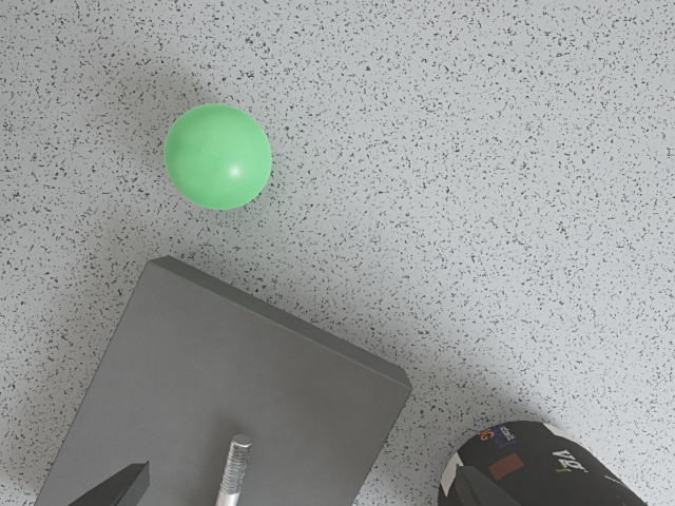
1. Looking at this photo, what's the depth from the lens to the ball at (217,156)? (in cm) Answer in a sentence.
The distance from the camera to the ball at (217,156) is 14.9 cm.
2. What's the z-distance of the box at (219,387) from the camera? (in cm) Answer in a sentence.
The distance from the camera to the box at (219,387) is 17.1 cm.
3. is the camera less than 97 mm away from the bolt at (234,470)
no
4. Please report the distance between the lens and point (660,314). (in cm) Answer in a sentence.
From where the picture was taken, point (660,314) is about 19.5 cm away.
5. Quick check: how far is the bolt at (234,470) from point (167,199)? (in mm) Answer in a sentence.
The real-world distance between the bolt at (234,470) and point (167,199) is approximately 113 mm.
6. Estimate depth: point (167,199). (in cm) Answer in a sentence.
From where the picture was taken, point (167,199) is about 18.9 cm away.
